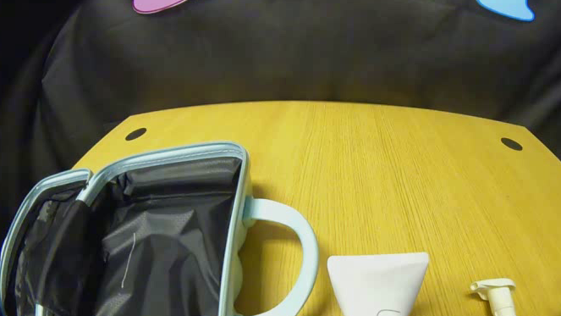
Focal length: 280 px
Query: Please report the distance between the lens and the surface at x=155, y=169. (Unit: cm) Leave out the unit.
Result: 33.4
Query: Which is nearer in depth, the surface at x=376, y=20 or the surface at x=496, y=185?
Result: surface at x=496, y=185
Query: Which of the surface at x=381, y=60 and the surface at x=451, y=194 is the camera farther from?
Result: surface at x=381, y=60
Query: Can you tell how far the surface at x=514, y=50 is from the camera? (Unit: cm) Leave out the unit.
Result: 43.7
